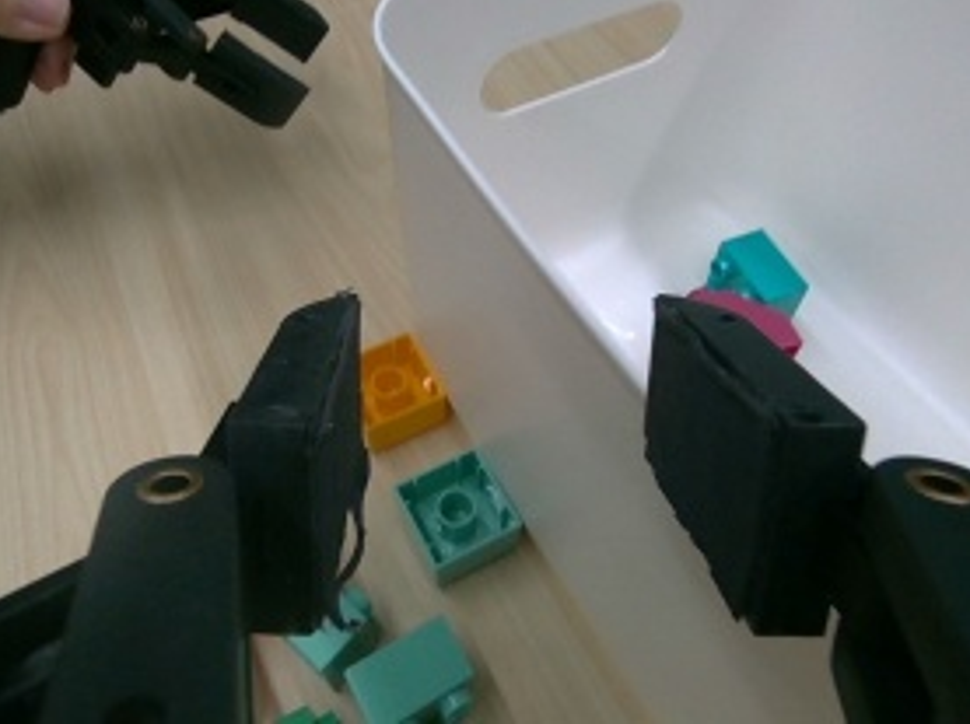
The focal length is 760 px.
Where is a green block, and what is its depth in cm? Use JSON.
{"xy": [460, 515], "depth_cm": 25.6}
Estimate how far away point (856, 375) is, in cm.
29.2
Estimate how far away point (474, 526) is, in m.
0.251
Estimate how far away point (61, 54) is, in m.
0.306
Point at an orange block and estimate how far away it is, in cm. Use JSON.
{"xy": [400, 389], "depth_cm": 27.6}
